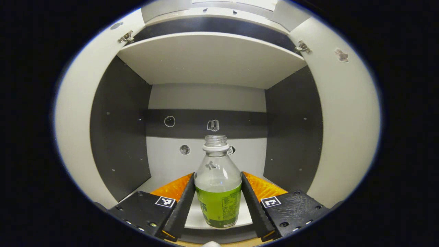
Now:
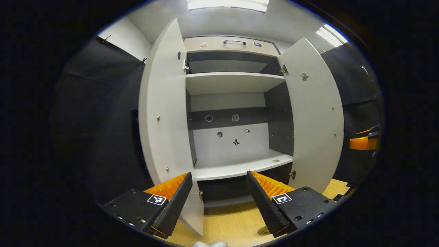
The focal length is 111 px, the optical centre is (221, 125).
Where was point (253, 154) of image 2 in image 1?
hidden
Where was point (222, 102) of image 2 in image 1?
[195, 98]
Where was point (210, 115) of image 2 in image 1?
[172, 117]
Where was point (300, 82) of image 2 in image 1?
[337, 64]
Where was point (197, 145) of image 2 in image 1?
[150, 160]
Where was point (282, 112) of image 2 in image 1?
[297, 121]
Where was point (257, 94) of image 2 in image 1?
[254, 90]
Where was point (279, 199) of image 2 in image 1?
on the gripper
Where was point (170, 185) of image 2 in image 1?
on the gripper
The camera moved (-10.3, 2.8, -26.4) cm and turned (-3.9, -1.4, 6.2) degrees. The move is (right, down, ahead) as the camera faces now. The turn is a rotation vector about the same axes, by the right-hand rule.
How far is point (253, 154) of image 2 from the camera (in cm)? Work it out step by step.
Match in image 1: hidden, so can't triangulate
Estimated depth ≈ 61.5 cm
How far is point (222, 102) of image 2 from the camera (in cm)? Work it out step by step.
Match in image 1: (195, 98)
Lens distortion: too large to triangulate
Estimated depth ≈ 63.8 cm
